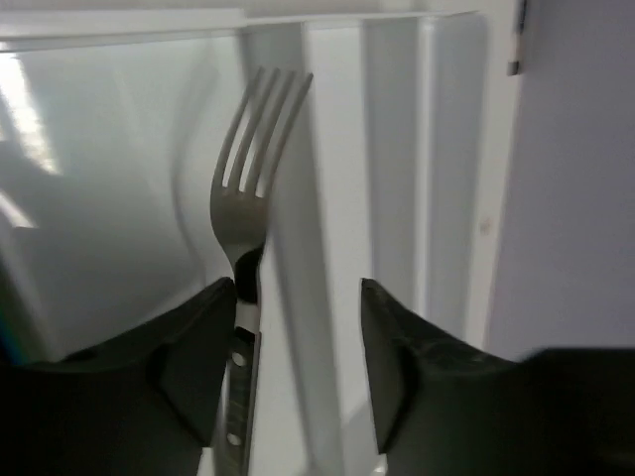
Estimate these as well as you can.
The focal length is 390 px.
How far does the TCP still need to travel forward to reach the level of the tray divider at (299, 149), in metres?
Roughly 0.046 metres
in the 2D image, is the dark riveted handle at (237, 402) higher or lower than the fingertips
Lower
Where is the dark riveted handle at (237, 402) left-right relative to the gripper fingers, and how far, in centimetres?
Left: 2.3 centimetres
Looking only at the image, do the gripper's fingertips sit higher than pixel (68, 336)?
Yep
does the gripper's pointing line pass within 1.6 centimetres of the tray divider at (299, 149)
Nope
